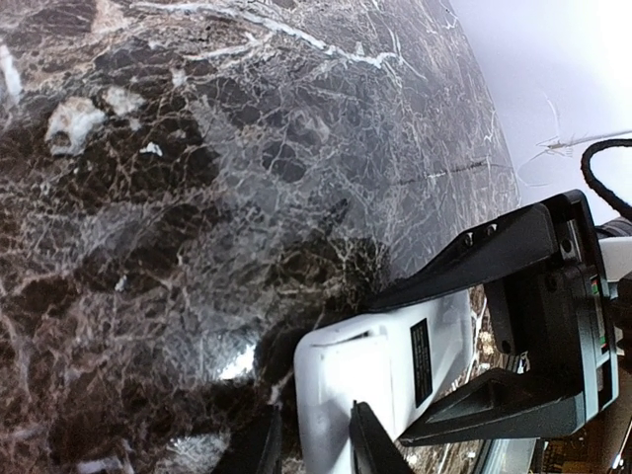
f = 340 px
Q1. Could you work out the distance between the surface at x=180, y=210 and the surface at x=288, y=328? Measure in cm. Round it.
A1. 5 cm

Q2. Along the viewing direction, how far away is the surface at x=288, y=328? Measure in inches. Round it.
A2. 4 in

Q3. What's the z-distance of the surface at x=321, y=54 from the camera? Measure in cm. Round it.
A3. 14 cm

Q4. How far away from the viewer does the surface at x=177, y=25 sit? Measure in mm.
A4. 88 mm

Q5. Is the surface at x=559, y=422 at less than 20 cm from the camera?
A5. Yes

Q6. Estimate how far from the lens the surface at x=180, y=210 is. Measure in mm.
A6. 85 mm

